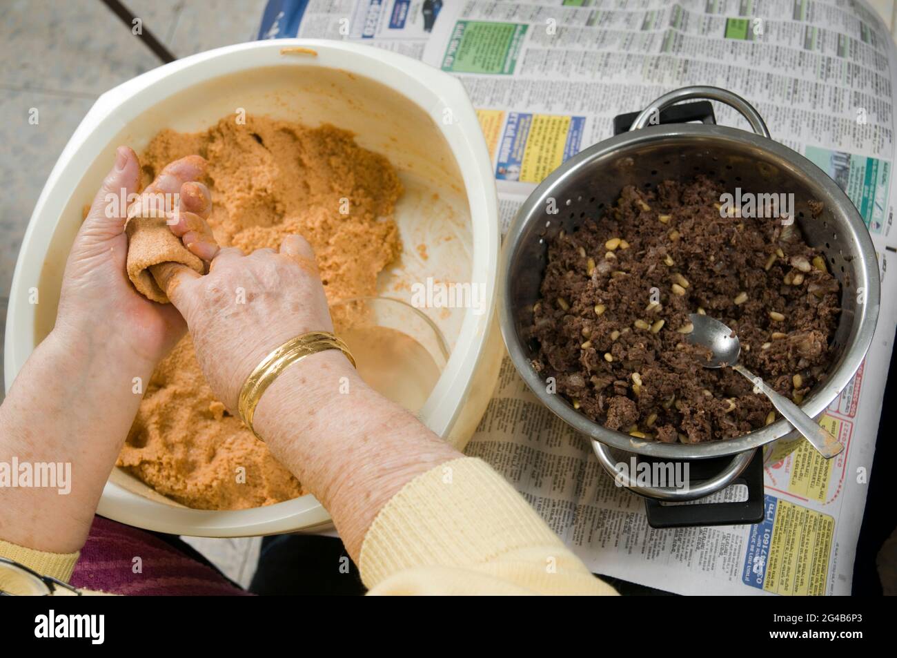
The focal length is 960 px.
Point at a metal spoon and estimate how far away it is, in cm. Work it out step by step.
Position in the image: (730, 358)
Opposite edges: (689, 315), (836, 453)
Size in pixels = √((836 - 689)² + (453 - 315)²) = 202 px
True size ≈ 12.9 cm
Distance = focal length · true size / size in pixels = 960 · 12.9 / 202 = 61.3 cm
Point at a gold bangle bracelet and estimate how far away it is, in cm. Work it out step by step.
Position in the image: (280, 365)
Opposite edges: (237, 406), (330, 333)
Size in pixels = √((330 - 237)² + (406 - 333)²) = 118 px
True size ≈ 7.0 cm
Distance = focal length · true size / size in pixels = 960 · 7.0 / 118 = 56.9 cm
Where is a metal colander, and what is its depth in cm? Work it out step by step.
Position in the image: (686, 162)
Opposite edges: (507, 238), (876, 266)
Size in pixels = √((876 - 507)² + (266 - 238)²) = 370 px
True size ≈ 24.3 cm
Distance = focal length · true size / size in pixels = 960 · 24.3 / 370 = 63.0 cm
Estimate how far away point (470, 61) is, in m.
0.85
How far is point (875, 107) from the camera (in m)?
0.80
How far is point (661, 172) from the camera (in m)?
0.66
